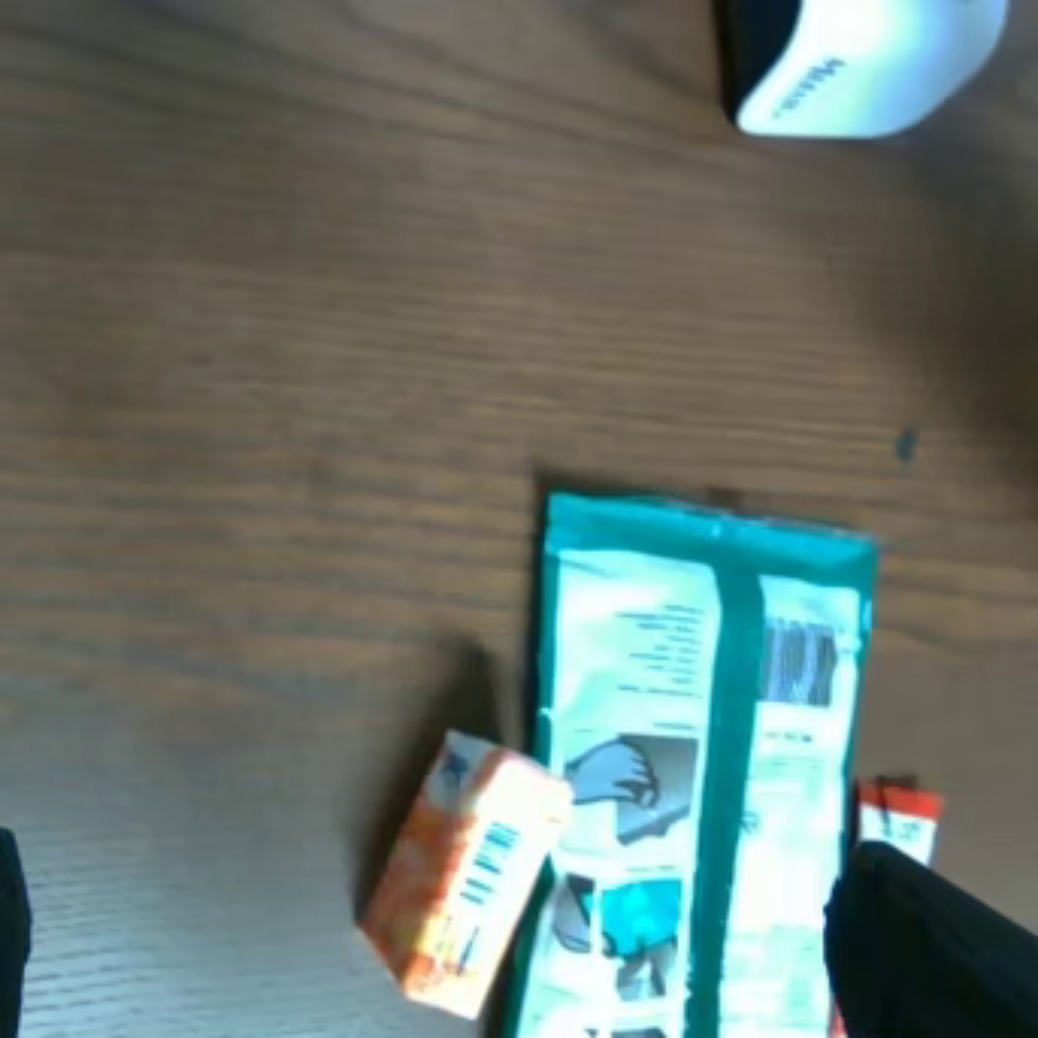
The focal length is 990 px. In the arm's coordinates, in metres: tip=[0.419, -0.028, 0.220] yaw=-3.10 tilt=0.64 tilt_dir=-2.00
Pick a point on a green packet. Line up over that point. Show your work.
Green packet: pixel (709, 603)
Spot straight below the gripper: (208, 721)
Gap right in the picture ≈ 0.168 m
Gap up in the picture ≈ 0.040 m
Picture right, in the arm's axes = (cos(yaw), sin(yaw)) = (cos(-3.10), sin(-3.10)) = (-0.999, -0.042)
Picture up, in the arm's axes = (-sin(yaw), cos(yaw)) = (0.042, -0.999)
Move = gap right · picture right + gap up · picture up = 0.168 · (-0.999, -0.042) + 0.040 · (0.042, -0.999) = (-0.166, -0.047) m
Target = tip + move = (0.419, -0.028) + (-0.166, -0.047) = (0.253, -0.075) m
Distance to move = √((-0.166)² + (-0.047)²) = 0.173 m
Already lined up (within 0.02 m)? 0.173 ≥ 0.02, so no
